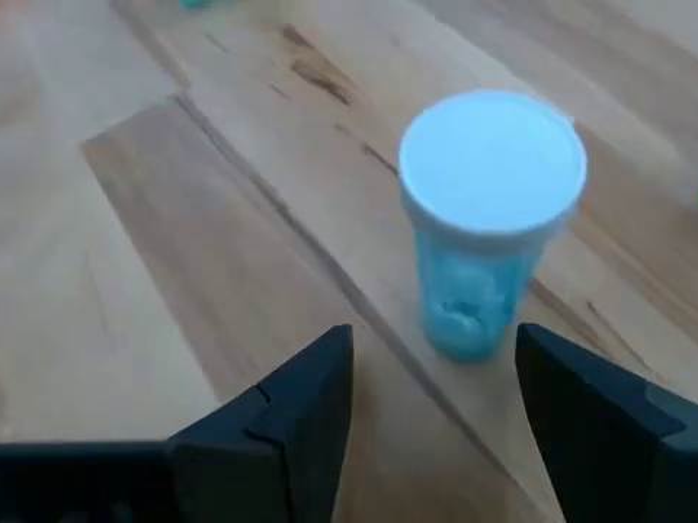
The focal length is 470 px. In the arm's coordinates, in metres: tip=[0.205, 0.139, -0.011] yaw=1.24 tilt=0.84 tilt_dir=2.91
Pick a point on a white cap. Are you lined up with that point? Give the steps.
White cap: at (489, 218)
Where the gripper would land if lowered vertically: (442, 343)
Offset right in the image ≈ 0.008 m
Offset up in the image ≈ -0.001 m
Image right, in the arm's axes = (cos(yaw), sin(yaw)) = (cos(1.24), sin(1.24)) = (0.325, 0.946)
Image up, in the arm's axes = (-sin(yaw), cos(yaw)) = (-0.946, 0.325)
Move = offset right * image right + offset up * image up = 0.008 * (0.325, 0.946) + (-0.001) * (-0.946, 0.325) = (0.004, 0.007) m
Target = tip + move = (0.205, 0.139) + (0.004, 0.007) = (0.209, 0.146) m
Distance to move = sqrt(0.004^2 + 0.007^2) = 0.008 m
Lined up (within 0.02 m)? 0.008 < 0.02, so yes
